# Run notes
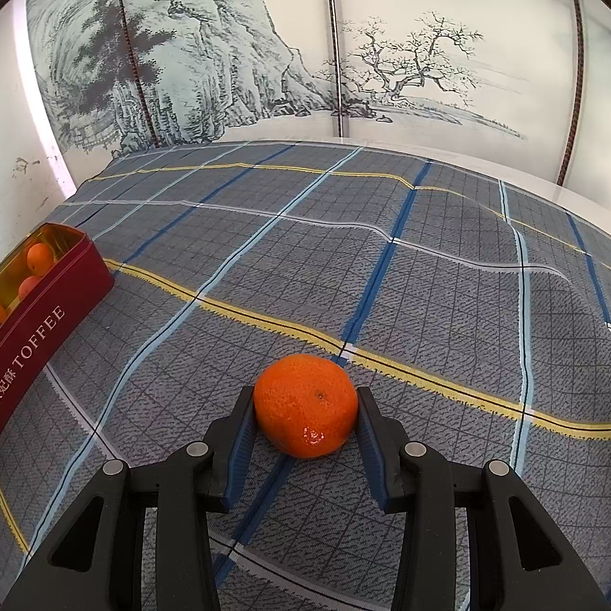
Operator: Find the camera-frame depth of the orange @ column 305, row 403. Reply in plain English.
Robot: Measured from the camera, the orange @ column 305, row 403 is 3.9 inches away.
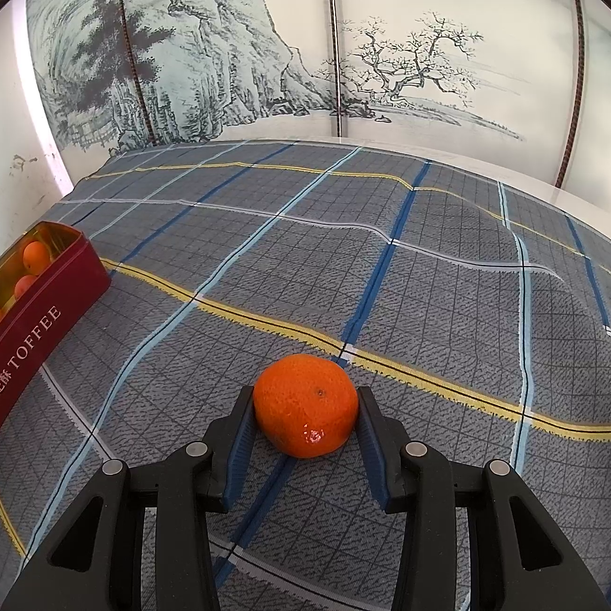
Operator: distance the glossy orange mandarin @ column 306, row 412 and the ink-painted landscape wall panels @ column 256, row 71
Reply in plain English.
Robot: In the real scene, the glossy orange mandarin @ column 306, row 412 and the ink-painted landscape wall panels @ column 256, row 71 are separated by 25.9 inches, point to point.
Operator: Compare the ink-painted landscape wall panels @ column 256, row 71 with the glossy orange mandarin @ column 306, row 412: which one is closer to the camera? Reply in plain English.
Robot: The nearer to the camera, of the ink-painted landscape wall panels @ column 256, row 71 and the glossy orange mandarin @ column 306, row 412, is the glossy orange mandarin.
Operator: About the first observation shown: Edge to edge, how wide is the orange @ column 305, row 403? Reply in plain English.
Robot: The true width of the orange @ column 305, row 403 is 1.5 inches.
